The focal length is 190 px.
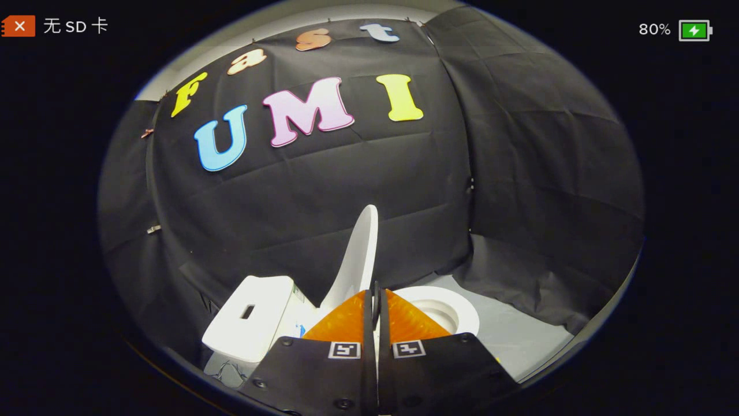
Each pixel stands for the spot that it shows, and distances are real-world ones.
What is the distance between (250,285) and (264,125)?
0.725 meters

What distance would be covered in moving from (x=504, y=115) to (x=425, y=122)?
16.10 inches

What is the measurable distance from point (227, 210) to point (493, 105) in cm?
138.9

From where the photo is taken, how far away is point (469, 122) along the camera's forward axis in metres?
0.799

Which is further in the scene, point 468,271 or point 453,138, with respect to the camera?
point 468,271

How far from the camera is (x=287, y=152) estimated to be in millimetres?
690

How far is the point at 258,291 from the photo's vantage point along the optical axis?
1.397ft

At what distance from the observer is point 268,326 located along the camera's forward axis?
293mm

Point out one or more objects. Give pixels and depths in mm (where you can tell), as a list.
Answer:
- lid (359, 253)
- tank (251, 318): 314 mm
- gray floor (519, 335)
- toilet seat (456, 306): 435 mm

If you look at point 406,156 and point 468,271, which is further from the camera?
point 468,271

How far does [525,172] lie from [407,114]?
62.9 centimetres

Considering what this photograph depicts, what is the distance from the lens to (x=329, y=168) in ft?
2.441

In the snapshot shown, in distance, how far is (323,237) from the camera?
2.687ft

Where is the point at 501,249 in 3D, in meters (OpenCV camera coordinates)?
(0.730, 0.226, 0.899)

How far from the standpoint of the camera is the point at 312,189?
2.469 ft

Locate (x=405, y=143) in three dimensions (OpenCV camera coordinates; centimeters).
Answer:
(13.8, -36.7, 77.8)

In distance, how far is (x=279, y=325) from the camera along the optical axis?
1.049 ft
